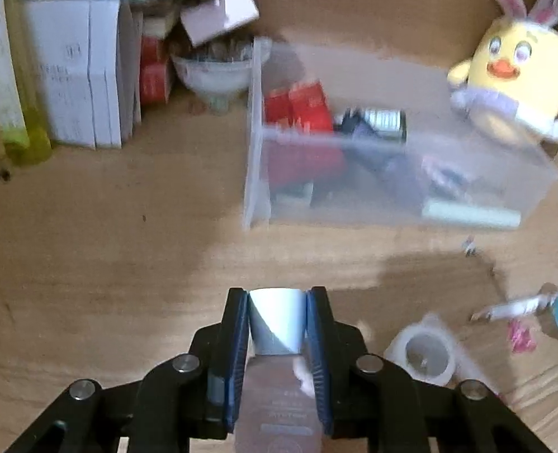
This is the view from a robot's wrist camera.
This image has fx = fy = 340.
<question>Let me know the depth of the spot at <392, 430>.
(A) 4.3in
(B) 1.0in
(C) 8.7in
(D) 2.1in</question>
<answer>D</answer>
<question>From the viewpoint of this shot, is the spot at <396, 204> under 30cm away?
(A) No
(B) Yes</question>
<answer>B</answer>
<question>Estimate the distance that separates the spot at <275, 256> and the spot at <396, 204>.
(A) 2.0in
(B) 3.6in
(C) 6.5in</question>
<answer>B</answer>
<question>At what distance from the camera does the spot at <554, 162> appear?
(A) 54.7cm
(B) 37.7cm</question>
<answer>B</answer>
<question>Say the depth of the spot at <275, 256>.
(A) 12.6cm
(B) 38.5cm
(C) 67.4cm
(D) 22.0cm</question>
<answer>D</answer>
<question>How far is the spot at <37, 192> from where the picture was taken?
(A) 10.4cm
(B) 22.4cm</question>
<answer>B</answer>
